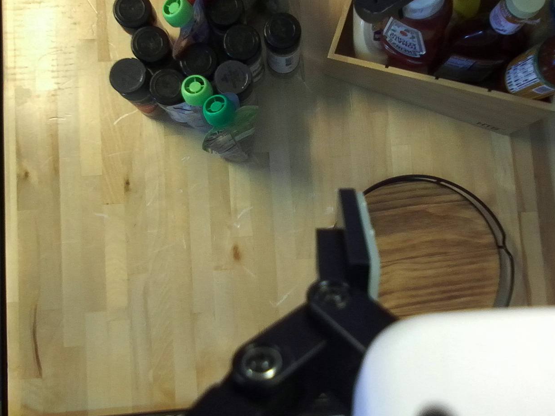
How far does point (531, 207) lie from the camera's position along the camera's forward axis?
0.636m

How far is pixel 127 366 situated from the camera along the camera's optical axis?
2.088ft

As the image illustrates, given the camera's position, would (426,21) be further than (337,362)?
Yes

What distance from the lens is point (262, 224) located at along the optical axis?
0.644m

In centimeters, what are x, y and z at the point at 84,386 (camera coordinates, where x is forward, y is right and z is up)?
(63.6, -24.8, -23.1)

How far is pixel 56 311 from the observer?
2.110 feet

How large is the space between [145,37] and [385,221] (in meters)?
0.368

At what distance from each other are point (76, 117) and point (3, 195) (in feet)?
0.459

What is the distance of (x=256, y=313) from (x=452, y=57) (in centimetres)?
40.7

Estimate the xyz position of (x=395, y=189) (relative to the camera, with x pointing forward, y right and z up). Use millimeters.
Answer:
(623, 157, 25)

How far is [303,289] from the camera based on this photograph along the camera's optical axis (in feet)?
2.090

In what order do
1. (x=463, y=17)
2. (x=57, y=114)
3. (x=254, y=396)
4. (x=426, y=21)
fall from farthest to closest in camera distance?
(x=57, y=114) > (x=463, y=17) > (x=426, y=21) > (x=254, y=396)

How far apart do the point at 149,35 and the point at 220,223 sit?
247 mm

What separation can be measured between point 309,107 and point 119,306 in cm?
36.7

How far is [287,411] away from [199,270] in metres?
0.554

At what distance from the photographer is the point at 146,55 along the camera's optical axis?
1.809 feet

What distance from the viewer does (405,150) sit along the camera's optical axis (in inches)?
25.40

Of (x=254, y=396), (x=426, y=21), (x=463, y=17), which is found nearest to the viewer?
(x=254, y=396)

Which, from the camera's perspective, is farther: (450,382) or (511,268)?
(511,268)

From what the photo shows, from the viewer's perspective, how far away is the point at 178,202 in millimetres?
649

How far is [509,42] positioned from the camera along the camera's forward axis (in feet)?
1.664

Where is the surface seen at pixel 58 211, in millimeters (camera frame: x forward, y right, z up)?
(652, -290, -4)

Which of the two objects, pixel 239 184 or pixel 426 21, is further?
pixel 239 184
